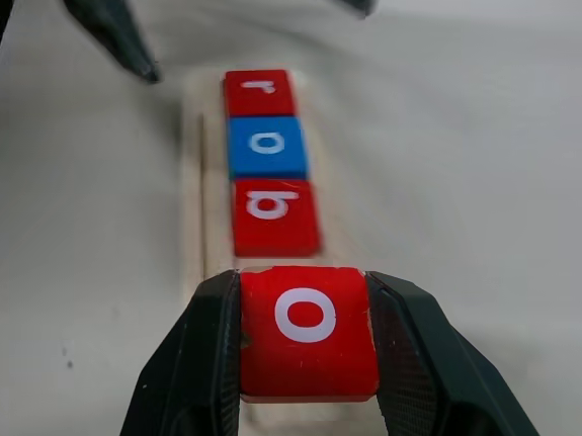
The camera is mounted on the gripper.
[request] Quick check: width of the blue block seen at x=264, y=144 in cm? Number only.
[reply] 3.0
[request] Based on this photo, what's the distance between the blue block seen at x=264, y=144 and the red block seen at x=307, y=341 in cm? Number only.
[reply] 9.7
